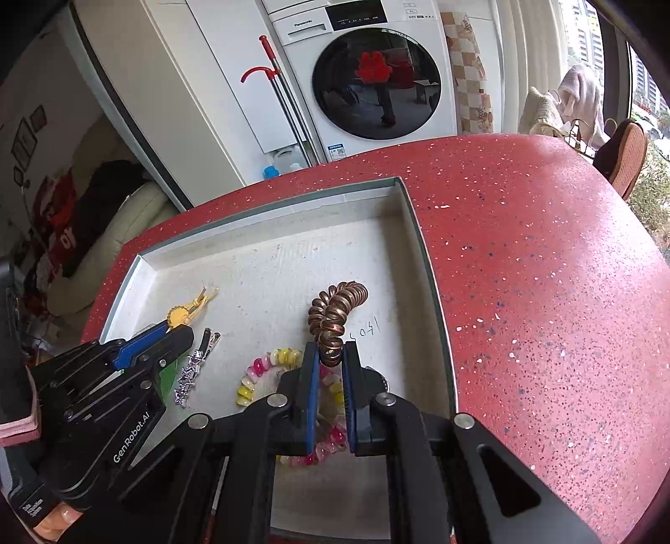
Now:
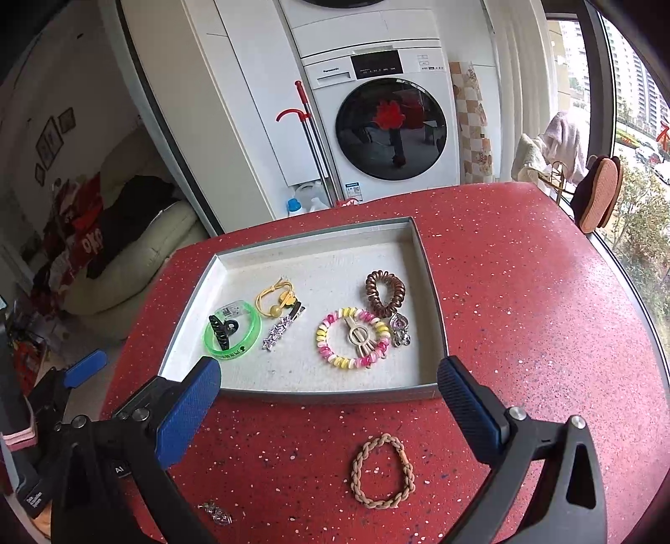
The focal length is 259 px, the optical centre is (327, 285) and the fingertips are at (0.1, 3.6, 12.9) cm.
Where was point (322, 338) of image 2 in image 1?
[245, 402]
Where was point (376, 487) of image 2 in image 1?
out of view
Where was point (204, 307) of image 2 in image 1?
[129, 323]
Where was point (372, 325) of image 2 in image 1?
[323, 387]
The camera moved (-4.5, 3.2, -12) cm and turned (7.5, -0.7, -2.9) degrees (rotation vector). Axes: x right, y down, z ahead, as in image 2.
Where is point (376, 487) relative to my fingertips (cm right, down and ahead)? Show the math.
Same point in image 1: out of view, so can't triangulate
Depth ≈ 14.8 cm
Right of the camera ≈ 3.7 cm
Down from the camera ≈ 15.2 cm
Offset = (right, down, depth) - fingertips = (3.7, 15.2, 14.8) - (0.1, 3.6, 12.9) = (3.6, 11.6, 1.9) cm
Between the fingers? no
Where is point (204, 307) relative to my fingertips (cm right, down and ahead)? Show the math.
Same point in image 1: (129, 323)
Lens distortion: too large to triangulate
Depth ≈ 33.2 cm
Right of the camera ≈ -17.2 cm
Down from the camera ≈ 3.0 cm
Offset = (right, down, depth) - fingertips = (-17.2, 3.0, 33.2) - (0.1, 3.6, 12.9) = (-17.3, -0.6, 20.3) cm
Between the fingers? no
